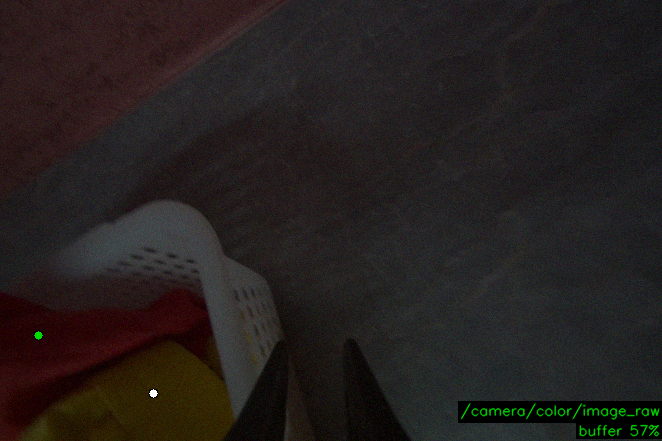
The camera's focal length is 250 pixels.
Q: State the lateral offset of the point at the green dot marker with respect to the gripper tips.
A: left 12.8cm
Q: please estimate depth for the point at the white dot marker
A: 14.1cm
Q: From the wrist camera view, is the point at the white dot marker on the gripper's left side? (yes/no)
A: yes
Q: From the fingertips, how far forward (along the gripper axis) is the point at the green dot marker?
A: 2.0cm
